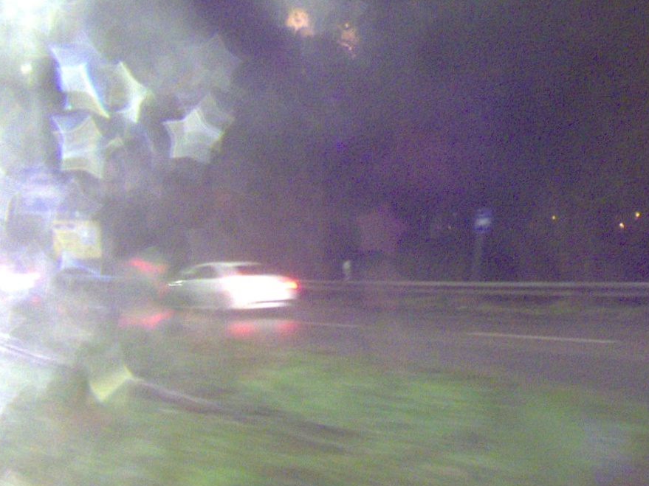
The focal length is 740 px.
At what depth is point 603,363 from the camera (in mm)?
8757

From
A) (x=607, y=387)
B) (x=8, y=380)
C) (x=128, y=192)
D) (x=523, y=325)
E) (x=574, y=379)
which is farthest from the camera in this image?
(x=523, y=325)

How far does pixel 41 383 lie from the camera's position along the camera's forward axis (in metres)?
8.25

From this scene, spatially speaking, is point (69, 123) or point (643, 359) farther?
point (69, 123)

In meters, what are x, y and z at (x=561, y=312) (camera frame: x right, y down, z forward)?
(5.52, 1.56, 16.55)

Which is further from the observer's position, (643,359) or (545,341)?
(545,341)

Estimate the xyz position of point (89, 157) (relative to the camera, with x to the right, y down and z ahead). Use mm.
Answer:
(-3007, -1074, 10132)

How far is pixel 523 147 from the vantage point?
130 feet

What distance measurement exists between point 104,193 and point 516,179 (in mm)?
34474

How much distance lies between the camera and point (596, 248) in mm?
17175

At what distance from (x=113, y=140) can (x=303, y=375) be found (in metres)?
4.34

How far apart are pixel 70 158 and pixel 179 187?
44.4 meters

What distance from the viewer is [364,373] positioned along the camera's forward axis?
7.64m

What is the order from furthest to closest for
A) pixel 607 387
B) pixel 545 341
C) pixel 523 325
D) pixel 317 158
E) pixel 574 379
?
pixel 317 158 → pixel 523 325 → pixel 545 341 → pixel 574 379 → pixel 607 387

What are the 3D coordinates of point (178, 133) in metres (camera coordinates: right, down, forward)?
(-9.40, -6.97, 50.32)

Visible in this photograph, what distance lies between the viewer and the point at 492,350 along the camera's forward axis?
33.9 feet

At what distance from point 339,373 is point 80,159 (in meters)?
4.72

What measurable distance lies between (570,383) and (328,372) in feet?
8.31

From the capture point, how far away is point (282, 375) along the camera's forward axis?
7.77 meters

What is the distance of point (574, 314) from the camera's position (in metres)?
16.2

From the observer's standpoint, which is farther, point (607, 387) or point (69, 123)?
point (69, 123)

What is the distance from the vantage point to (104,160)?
1017 cm

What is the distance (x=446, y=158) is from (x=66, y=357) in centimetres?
5660
